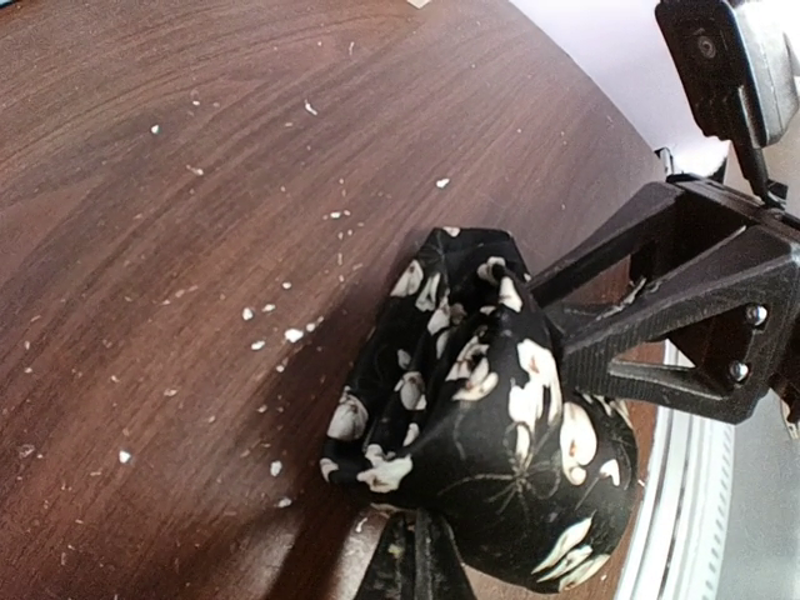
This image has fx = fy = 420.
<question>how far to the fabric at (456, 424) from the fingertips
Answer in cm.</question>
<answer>Around 3.6 cm to the fabric at (456, 424).</answer>
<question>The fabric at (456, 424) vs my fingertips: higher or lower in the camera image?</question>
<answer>The fabric at (456, 424) is higher in the camera image.</answer>
